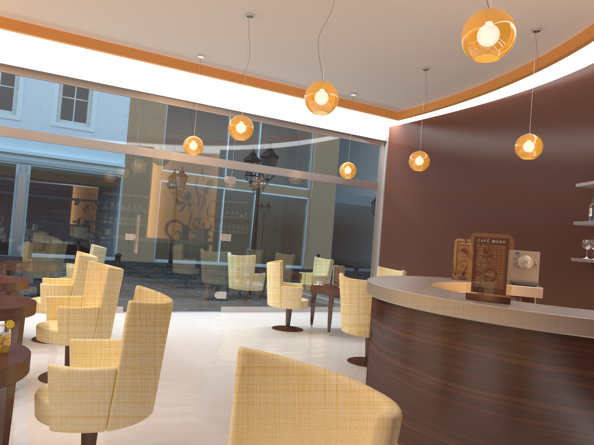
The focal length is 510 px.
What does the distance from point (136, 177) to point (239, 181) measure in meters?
1.78

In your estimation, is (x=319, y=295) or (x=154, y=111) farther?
(x=319, y=295)

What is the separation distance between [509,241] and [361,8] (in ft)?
12.1

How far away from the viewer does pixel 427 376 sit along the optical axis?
3.21 meters

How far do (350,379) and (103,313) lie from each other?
135 inches

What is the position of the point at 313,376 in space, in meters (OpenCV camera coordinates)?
(0.05, 0.49, 1.63)

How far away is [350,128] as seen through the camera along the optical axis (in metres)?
10.1

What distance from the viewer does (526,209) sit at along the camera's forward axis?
24.0ft

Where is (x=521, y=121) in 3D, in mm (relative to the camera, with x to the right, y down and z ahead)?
(3290, -1477, 7550)

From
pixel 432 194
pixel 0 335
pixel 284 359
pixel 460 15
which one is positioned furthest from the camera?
pixel 432 194

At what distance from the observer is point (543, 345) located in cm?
278

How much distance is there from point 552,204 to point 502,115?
6.03 feet

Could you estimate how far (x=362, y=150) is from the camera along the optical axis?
1033cm

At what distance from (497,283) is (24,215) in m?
6.73

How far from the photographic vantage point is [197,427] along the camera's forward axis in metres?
3.64

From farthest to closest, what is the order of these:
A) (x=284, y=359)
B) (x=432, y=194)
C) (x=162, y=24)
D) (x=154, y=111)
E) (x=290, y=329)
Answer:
(x=432, y=194) > (x=154, y=111) > (x=290, y=329) > (x=162, y=24) > (x=284, y=359)

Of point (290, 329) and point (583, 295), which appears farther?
point (290, 329)

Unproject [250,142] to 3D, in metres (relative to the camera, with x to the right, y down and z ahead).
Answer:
(-0.83, -1.43, 9.13)

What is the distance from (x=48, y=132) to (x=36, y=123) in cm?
20

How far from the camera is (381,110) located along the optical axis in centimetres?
988

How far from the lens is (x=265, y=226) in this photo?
366 inches

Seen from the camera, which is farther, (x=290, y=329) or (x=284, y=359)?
(x=290, y=329)

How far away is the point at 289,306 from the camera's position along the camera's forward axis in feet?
24.5
